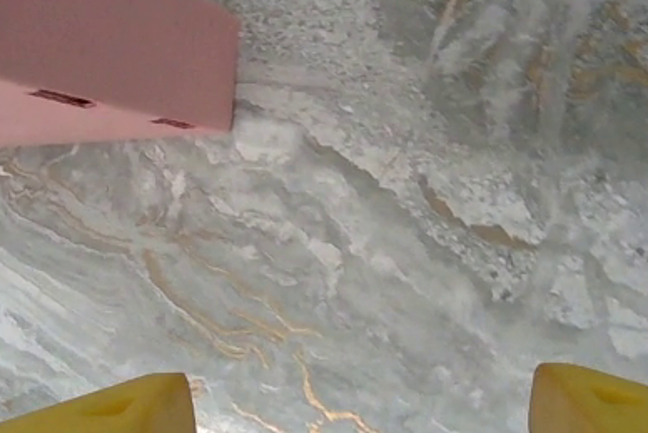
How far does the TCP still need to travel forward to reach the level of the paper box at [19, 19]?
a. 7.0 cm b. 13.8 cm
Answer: a. 7.0 cm
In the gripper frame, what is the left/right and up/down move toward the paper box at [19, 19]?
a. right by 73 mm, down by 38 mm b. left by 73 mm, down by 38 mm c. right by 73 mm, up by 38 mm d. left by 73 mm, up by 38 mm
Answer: d. left by 73 mm, up by 38 mm
